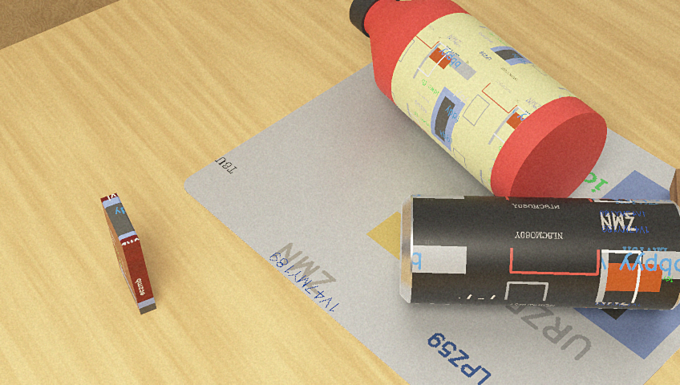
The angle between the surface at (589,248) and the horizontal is 35°.
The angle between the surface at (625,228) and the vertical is 76°.
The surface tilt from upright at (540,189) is 0°.
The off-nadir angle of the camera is 43°.
